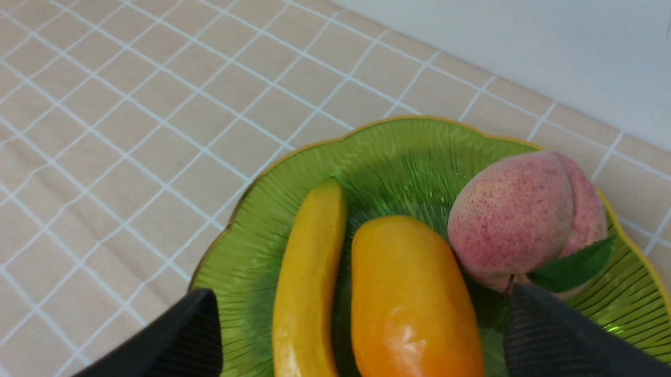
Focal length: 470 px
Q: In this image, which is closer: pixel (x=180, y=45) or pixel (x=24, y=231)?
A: pixel (x=24, y=231)
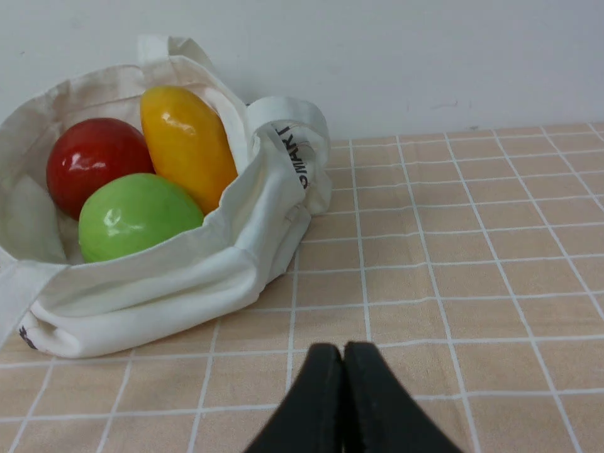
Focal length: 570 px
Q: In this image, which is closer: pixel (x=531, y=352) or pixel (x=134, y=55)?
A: pixel (x=531, y=352)
